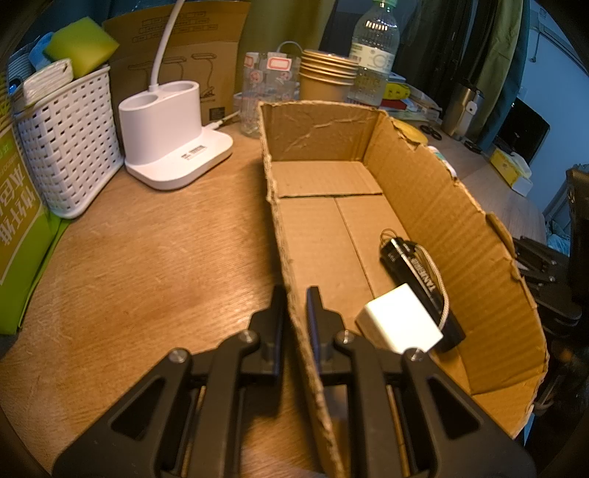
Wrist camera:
I want to know how far the surface at (400,211) is from the camera. Reply in plain English. It's roughly 186 millimetres from the lens.
In this picture, how far from the camera is the surface at (438,350)? Reply in plain English. Looks like 116 millimetres.
What is the distance between the camera and the surface at (409,311)? Reply in plain English. The depth is 109 millimetres.
I'm trying to tell which is farther from the camera, the surface at (264,193) or the surface at (207,339). Reply in plain English. I think the surface at (264,193).
What's the range from the camera to the surface at (154,152)? Reply in plain English. Somewhere near 174 millimetres.
the camera and the surface at (377,124) more than 400 millimetres apart? (Y/N) N.
Between the surface at (438,350) and the surface at (400,211), how far is it? Reply in plain English. That's roughly 122 millimetres.
Report the point-to-point distance between the surface at (409,311) and the surface at (264,193). Reply in plain English. I'd say 143 millimetres.
